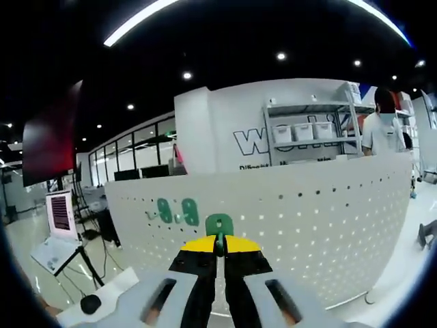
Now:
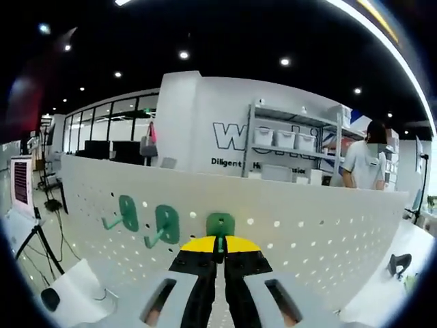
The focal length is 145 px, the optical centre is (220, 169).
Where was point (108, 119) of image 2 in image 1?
[132, 149]
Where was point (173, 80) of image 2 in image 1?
[185, 101]
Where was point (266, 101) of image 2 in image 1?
[277, 99]
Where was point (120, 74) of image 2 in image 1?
[133, 106]
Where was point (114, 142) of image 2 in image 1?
[142, 169]
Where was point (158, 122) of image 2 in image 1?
[181, 143]
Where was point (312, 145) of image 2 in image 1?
[330, 131]
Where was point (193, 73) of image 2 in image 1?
[202, 89]
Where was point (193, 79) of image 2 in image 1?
[203, 95]
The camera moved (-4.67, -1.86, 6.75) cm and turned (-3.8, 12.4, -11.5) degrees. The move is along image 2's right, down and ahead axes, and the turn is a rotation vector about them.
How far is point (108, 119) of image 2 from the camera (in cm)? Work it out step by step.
In image 1: (132, 149)
Lens distortion: too large to triangulate
Depth ≈ 317.2 cm
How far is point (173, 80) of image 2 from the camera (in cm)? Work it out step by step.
In image 1: (185, 101)
Lens distortion: too large to triangulate
Depth ≈ 220.8 cm
